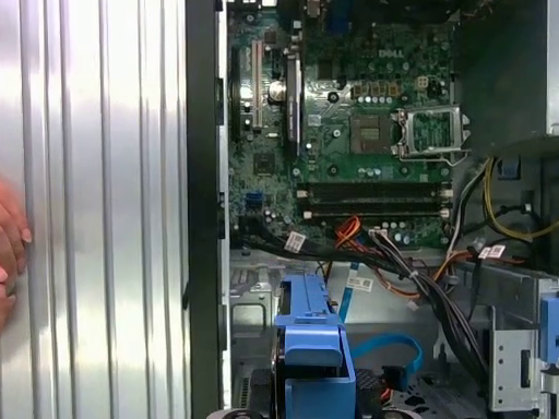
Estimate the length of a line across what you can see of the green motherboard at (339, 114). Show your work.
Physical span ≈ 20.9 cm
Edge pixels: (329, 237), (346, 33)
Span in pixels = √((346 − 329)² + (237 − 33)²) = 205 px
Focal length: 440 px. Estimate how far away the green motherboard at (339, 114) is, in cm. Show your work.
Distance from the camera = focal length × physical span ÷ span in pixels = 440 × 20.9 ÷ 205 = 44.9 cm
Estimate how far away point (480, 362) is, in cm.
34.8
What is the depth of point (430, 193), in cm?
44.6
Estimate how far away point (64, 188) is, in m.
0.448
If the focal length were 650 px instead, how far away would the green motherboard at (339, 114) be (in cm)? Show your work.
Distance from the camera = focal length × physical span ÷ span in pixels = 650 × 20.9 ÷ 205 = 66.3 cm
